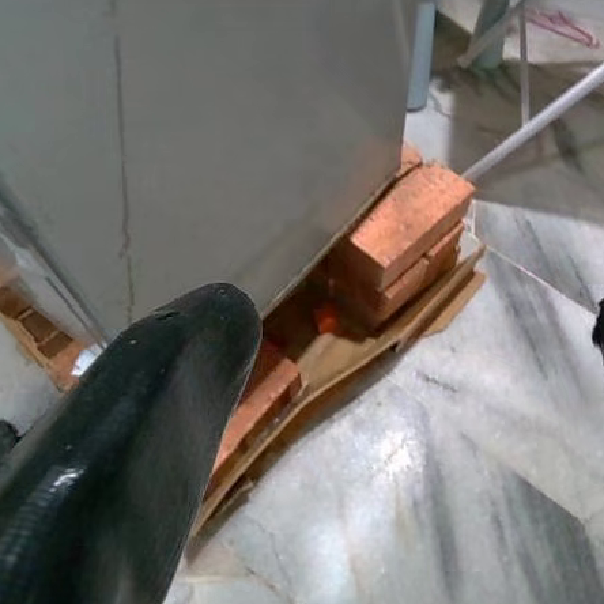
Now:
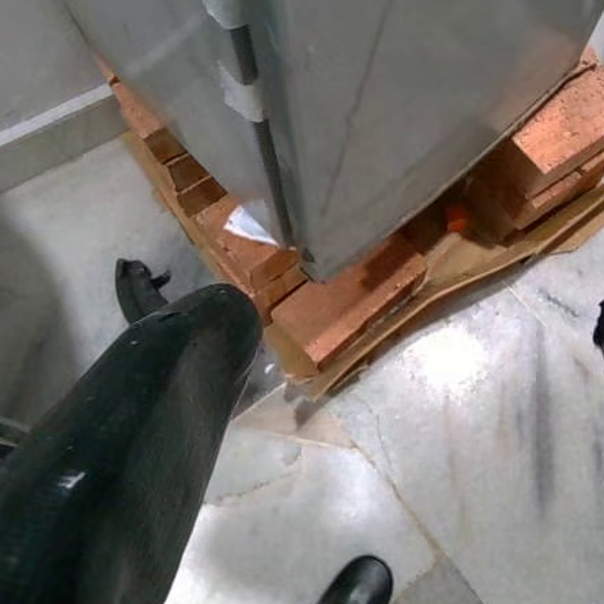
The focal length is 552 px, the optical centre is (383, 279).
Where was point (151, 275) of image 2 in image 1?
[17, 432]
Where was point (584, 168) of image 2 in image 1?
[430, 253]
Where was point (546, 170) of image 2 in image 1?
[386, 264]
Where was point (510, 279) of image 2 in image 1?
[388, 368]
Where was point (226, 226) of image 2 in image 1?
[74, 372]
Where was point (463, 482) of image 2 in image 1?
[368, 586]
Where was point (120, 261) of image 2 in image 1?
out of view
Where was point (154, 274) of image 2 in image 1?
[20, 430]
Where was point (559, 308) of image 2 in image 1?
[438, 387]
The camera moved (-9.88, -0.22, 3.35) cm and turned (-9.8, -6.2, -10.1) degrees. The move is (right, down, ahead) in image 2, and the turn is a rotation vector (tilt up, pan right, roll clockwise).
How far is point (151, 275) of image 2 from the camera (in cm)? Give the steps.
In image 1: (17, 432)
Lens distortion: small
Corrected for the turn = (17, 432) rotated by (9.8, 6.2, 10.1) degrees = (93, 273)
Shift in x = 93 - 151 = -58 px
Pixels from centre = 93 - 383 = -290 px
Depth = (focal length * move right - pixels from centre * move ahead) / shift = (552 * (-9.88) - (-290) * 3.35) / (-58) = (-5453.76 - (-971.5)) / (-58) = -4482.26 / (-58) = 77.3 cm
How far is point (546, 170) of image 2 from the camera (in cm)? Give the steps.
In image 1: (386, 264)
Lens distortion: small
Corrected for the turn = (386, 264) rotated by (9.8, 6.2, 10.1) degrees = (458, 174)
Shift in x = 458 - 546 = -88 px
Pixels from centre = 458 - 383 = 75 px
Depth = (focal length * move right - pixels from centre * move ahead) / shift = (552 * (-9.88) - 75 * 3.35) / (-88) = (-5453.76 - 251.25) / (-88) = -5705.01 / (-88) = 64.8 cm
